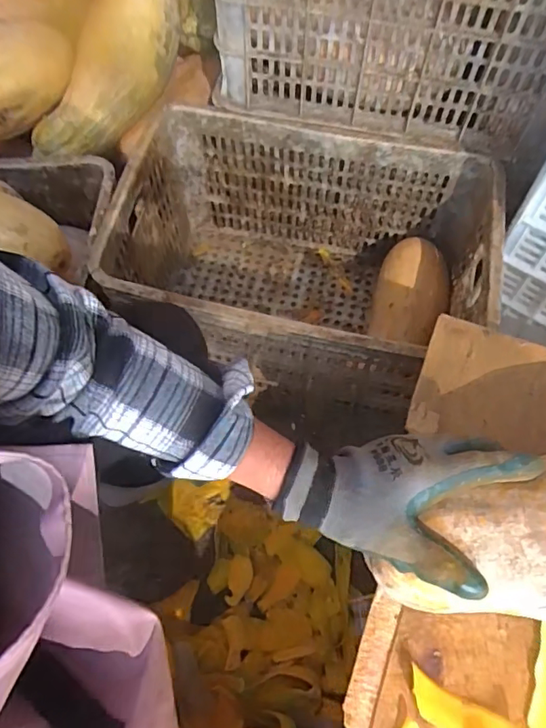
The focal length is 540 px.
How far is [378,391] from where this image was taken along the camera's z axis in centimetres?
78.6

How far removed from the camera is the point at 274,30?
2.218ft

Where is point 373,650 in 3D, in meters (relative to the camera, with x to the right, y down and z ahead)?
(0.081, 0.232, 0.434)

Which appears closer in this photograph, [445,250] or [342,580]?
[342,580]

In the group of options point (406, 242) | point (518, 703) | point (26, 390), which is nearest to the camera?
point (26, 390)

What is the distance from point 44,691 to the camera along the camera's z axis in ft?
1.281

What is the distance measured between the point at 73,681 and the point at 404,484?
0.930 ft

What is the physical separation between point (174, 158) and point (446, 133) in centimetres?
42.4

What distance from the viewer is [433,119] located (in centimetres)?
73.7

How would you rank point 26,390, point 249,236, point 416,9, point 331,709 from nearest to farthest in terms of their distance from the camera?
point 26,390 < point 416,9 < point 331,709 < point 249,236

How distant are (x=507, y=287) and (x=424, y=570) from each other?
22.62 inches

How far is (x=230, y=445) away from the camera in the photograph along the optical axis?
37.2 cm

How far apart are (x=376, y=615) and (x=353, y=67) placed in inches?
24.86

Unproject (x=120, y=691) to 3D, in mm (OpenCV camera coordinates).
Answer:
(-106, 228, 373)

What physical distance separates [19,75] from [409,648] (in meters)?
0.841

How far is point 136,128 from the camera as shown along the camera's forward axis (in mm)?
794

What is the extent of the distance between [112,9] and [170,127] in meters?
0.177

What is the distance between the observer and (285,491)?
0.371 meters

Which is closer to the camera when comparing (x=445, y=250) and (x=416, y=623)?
(x=416, y=623)

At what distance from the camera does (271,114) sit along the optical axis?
30.48 inches

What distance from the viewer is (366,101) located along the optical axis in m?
0.728

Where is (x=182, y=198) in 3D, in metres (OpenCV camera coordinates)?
(-0.160, -0.292, 0.947)

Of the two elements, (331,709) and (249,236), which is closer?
(331,709)
